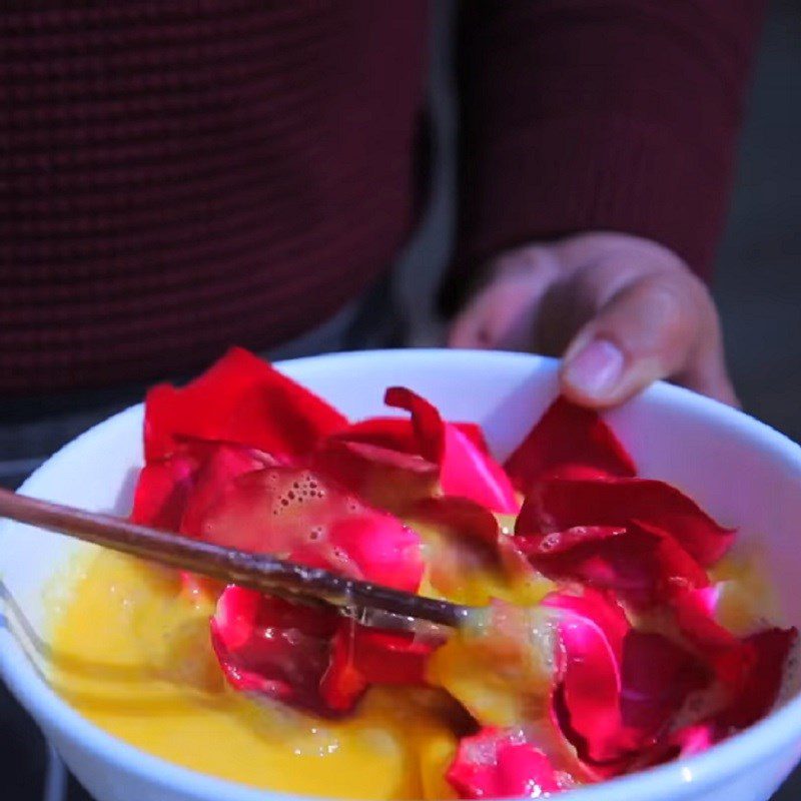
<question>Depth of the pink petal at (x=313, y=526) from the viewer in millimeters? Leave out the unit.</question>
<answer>406</answer>
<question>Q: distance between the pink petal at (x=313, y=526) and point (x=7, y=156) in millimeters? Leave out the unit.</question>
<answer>154</answer>
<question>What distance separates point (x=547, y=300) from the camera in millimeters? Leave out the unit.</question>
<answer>564</answer>
